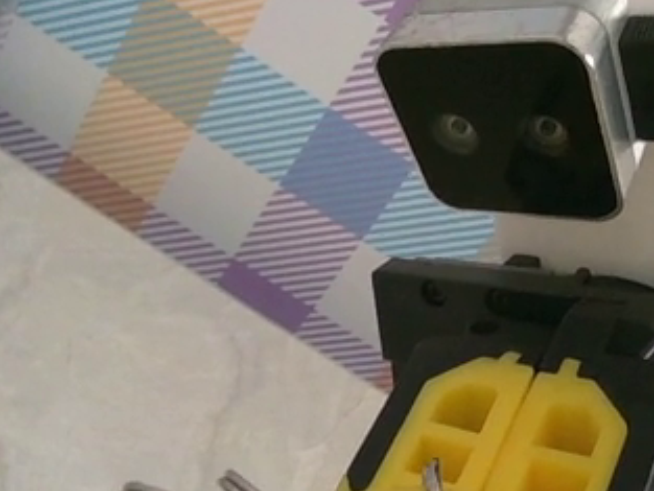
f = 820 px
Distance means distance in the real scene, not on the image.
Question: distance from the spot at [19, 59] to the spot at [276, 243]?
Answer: 27.2 centimeters.

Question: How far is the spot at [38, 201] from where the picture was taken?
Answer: 67.7 centimeters.

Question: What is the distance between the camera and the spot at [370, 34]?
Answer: 65.7 centimeters.

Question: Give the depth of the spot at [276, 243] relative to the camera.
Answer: 76.1 centimeters.

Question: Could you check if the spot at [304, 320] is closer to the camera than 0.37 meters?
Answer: Nope.

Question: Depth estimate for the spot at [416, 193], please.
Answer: 70.6 centimeters.

